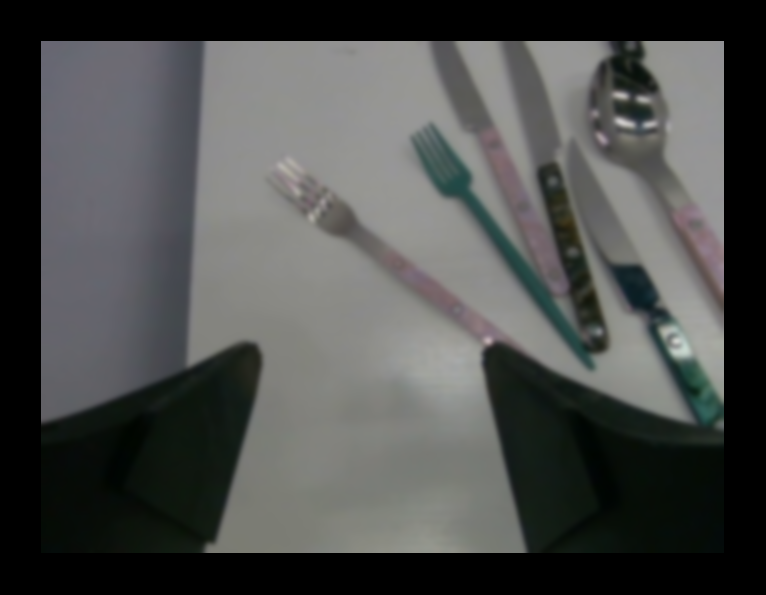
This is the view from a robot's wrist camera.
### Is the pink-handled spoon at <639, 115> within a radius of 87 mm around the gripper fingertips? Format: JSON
{"answer": false}

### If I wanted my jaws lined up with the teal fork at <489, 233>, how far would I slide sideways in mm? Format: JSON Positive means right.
{"right_mm": 69}

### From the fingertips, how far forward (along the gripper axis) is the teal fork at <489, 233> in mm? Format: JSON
{"answer_mm": 110}

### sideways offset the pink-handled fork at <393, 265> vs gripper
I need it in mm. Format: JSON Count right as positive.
{"right_mm": 11}

